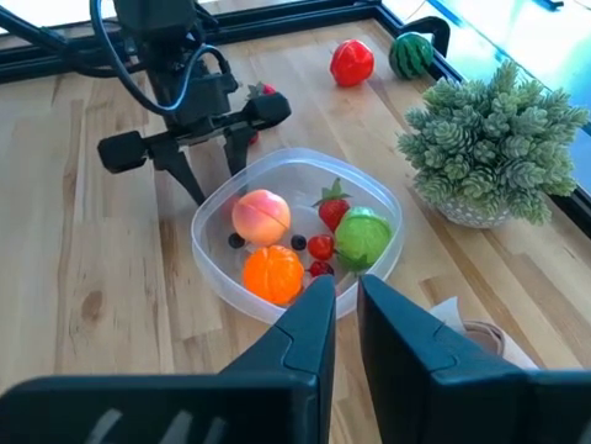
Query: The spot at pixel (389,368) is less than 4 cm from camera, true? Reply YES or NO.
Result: NO
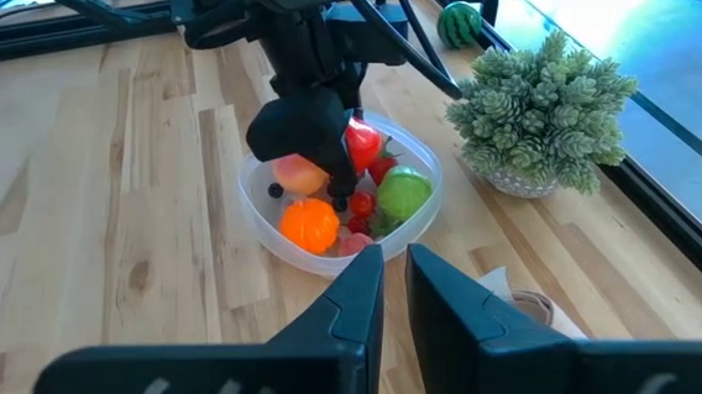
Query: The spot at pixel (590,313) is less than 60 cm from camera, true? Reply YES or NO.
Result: YES
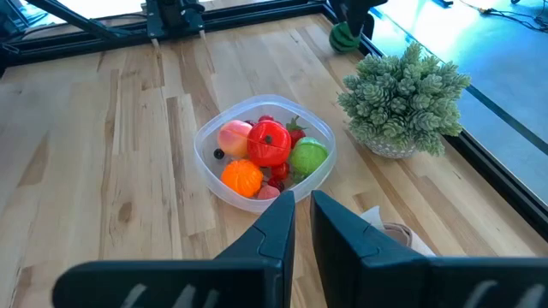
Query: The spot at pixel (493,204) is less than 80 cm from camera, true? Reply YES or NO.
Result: YES
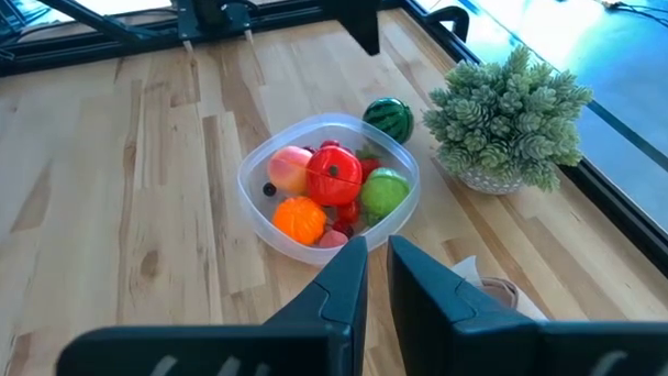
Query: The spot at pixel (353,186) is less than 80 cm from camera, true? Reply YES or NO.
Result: YES
